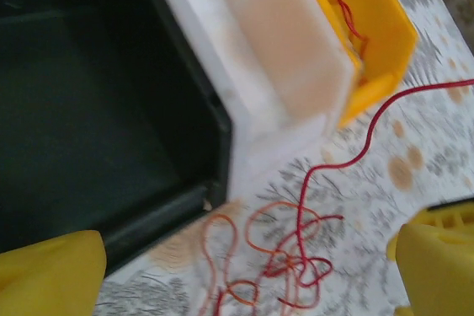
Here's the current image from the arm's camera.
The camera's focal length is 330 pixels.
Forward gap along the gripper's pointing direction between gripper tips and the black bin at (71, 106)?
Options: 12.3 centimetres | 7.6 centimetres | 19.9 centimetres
12.3 centimetres
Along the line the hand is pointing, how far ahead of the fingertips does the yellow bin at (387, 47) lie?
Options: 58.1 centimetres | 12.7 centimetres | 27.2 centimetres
27.2 centimetres
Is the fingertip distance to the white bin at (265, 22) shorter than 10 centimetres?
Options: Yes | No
No
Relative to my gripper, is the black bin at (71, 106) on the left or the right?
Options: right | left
left
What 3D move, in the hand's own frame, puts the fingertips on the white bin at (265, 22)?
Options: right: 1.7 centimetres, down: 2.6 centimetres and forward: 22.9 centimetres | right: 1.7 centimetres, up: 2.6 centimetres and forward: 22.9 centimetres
right: 1.7 centimetres, up: 2.6 centimetres and forward: 22.9 centimetres
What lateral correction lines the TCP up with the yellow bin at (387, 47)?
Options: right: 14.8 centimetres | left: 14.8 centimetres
right: 14.8 centimetres
